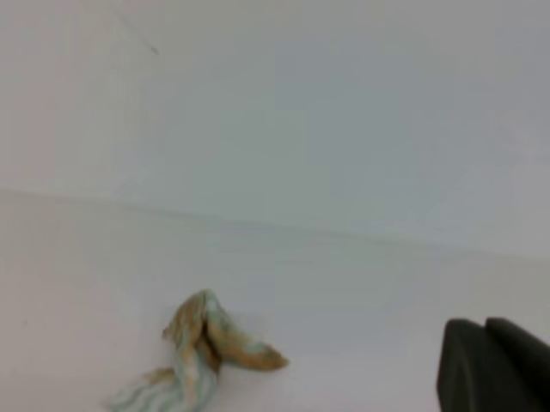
How much is the distance from the surface at (x=359, y=216) to the surface at (x=520, y=285)? Answer: 14.2 cm
How far is the surface at (x=333, y=160) located from the surface at (x=400, y=320)? Answer: 14.7 cm
camera to the surface at (x=46, y=239) distance pls Answer: 42.9 cm
For my depth test, please say which of the surface at (x=247, y=29) and the surface at (x=359, y=216) is the farther object. Answer: The surface at (x=359, y=216)
Compute the depth of the surface at (x=400, y=320) in camera coordinates. Answer: 38.0 cm
Which of the surface at (x=352, y=318) and the surface at (x=520, y=285) is the camera farther from? Answer: The surface at (x=520, y=285)
Need depth of the surface at (x=333, y=160) from the camera. Answer: 44.7 cm
